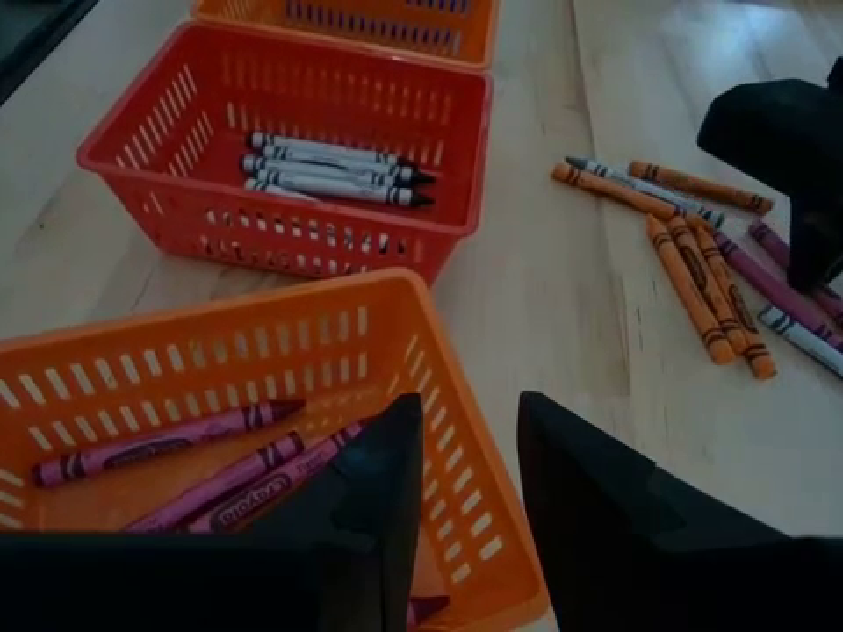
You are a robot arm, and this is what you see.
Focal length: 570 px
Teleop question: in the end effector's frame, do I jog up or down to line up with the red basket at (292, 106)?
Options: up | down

up

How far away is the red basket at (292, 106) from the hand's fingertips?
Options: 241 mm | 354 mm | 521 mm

241 mm

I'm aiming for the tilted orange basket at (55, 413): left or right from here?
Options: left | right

left

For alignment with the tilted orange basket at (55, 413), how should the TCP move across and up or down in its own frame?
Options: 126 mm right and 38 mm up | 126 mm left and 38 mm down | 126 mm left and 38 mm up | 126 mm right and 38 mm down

126 mm left and 38 mm down

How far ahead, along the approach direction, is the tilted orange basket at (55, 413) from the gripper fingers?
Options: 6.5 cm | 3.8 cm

6.5 cm

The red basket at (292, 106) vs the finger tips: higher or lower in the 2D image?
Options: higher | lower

higher

